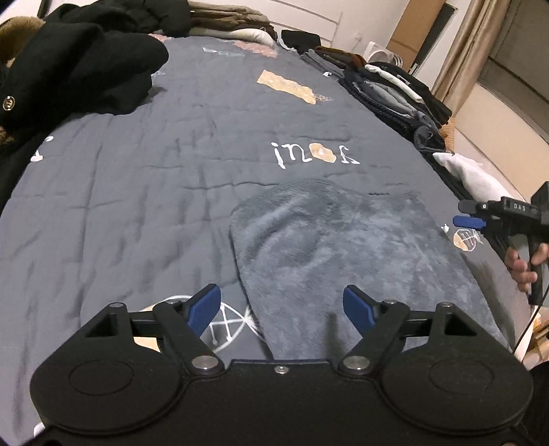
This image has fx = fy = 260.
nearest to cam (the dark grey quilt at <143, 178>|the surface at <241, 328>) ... the surface at <241, 328>
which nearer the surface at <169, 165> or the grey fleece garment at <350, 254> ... the grey fleece garment at <350, 254>
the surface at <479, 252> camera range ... 43.3 cm
